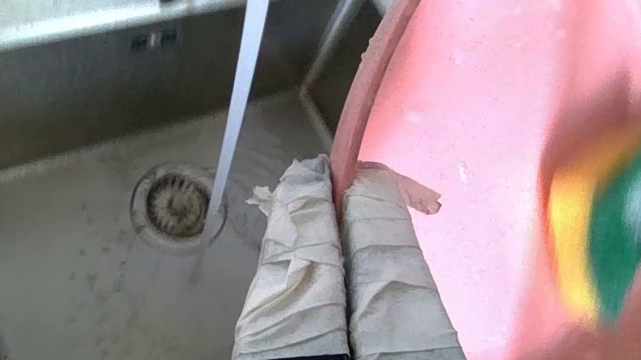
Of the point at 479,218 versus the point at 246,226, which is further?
the point at 246,226

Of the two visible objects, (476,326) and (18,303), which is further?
(18,303)

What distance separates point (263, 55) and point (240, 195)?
182 mm

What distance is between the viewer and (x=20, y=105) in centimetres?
50.7

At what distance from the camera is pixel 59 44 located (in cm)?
46.9

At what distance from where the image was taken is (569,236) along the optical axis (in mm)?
196

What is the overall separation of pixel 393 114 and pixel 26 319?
0.53 metres

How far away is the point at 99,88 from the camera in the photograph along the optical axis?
0.55 m

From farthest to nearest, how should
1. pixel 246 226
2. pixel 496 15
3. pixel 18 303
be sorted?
pixel 246 226 > pixel 18 303 > pixel 496 15

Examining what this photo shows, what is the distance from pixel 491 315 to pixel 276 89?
0.61 m

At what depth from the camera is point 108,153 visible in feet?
2.11

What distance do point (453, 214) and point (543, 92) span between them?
0.173ft

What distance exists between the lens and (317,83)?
0.76 metres

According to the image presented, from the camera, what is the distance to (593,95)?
19.5 cm

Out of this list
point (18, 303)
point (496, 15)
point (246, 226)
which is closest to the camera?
point (496, 15)

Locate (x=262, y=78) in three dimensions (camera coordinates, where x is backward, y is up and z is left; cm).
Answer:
(-71.6, 13.6, 7.8)

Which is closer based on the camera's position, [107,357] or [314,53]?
[107,357]

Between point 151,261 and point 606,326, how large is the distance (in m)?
0.51

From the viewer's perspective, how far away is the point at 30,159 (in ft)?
1.94

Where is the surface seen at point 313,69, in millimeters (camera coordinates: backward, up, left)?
(-748, 152, 10)

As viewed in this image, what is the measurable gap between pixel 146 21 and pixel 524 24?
1.372 ft

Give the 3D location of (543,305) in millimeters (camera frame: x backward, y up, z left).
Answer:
(-200, -46, -82)

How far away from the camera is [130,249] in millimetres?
608
